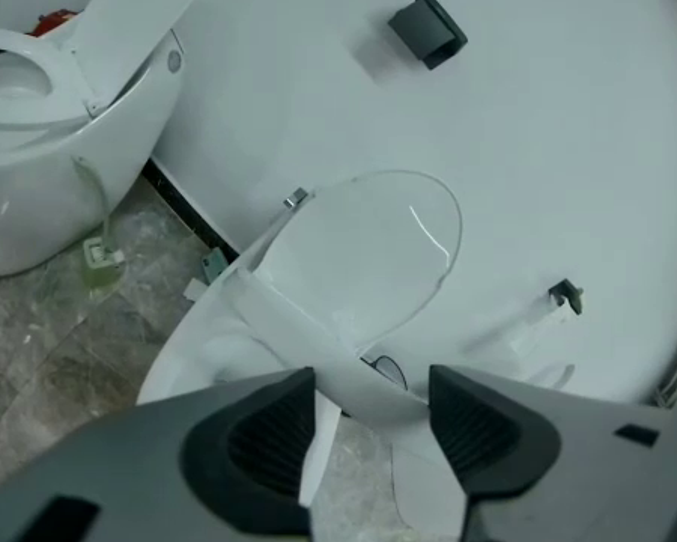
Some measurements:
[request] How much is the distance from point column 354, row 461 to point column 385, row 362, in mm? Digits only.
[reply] 451
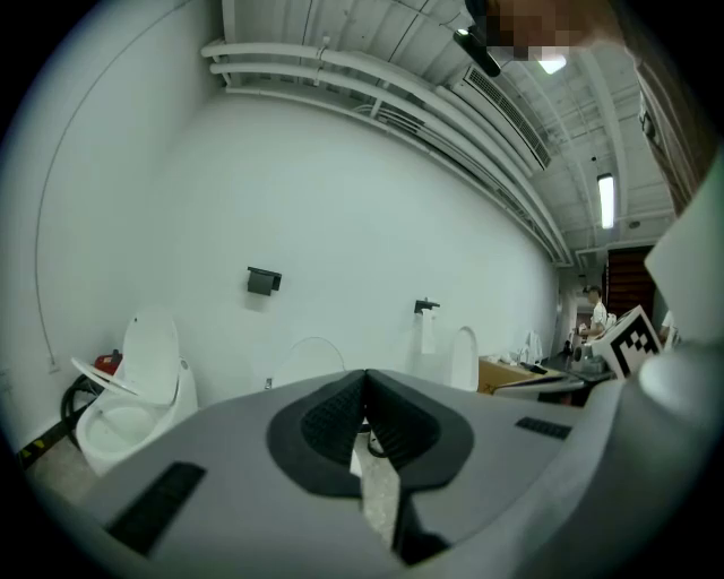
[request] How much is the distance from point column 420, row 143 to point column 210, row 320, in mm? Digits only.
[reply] 2069
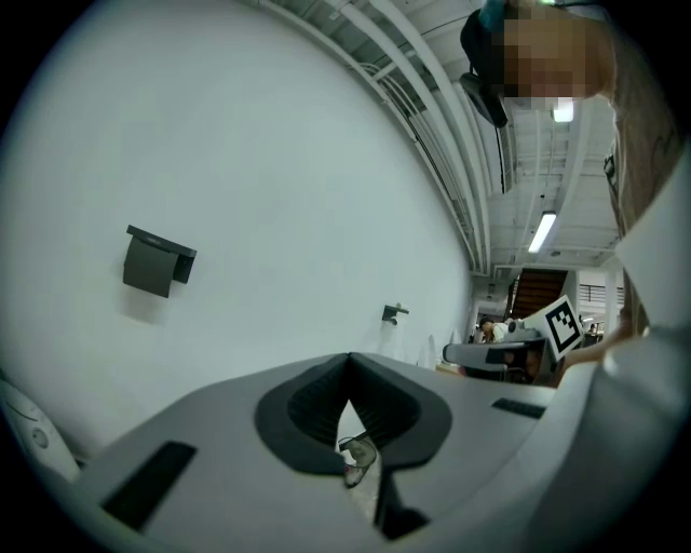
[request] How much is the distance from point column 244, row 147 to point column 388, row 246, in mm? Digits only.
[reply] 853
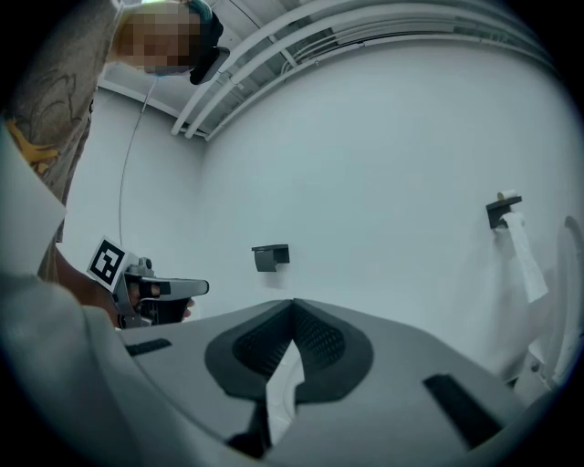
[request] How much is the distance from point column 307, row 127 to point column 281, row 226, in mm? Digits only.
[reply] 622
